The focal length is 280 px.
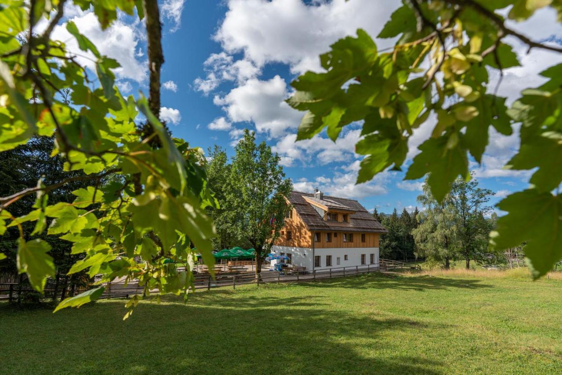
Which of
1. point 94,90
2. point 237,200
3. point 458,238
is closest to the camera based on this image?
point 94,90

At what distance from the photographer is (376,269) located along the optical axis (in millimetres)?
26719

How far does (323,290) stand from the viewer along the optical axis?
54.3 feet

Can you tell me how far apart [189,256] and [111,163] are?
0.54 meters

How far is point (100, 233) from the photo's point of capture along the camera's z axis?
1188 mm

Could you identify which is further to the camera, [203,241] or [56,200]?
[56,200]

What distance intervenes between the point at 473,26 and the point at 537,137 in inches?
8.6

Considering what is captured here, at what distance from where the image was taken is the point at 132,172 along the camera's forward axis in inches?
27.1

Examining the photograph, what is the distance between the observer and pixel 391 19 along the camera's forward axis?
2.00 feet

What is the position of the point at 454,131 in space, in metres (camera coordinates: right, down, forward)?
(0.34, -0.11, 0.55)

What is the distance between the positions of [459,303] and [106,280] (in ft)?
52.4

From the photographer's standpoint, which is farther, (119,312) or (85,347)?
(119,312)

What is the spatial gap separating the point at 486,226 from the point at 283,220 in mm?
20936

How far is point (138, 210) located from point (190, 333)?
9316 mm

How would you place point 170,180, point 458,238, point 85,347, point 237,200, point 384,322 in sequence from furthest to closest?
1. point 458,238
2. point 237,200
3. point 384,322
4. point 85,347
5. point 170,180

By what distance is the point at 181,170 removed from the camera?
47 centimetres

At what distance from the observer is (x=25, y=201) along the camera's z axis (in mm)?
11492

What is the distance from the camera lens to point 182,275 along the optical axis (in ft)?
4.36

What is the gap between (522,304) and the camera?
1313 cm

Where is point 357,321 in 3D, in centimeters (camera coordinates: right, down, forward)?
(266, 468, 973)

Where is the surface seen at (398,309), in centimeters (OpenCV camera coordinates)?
(498, 515, 1179)

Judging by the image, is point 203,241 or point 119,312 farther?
point 119,312

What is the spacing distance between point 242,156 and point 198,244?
20.2m
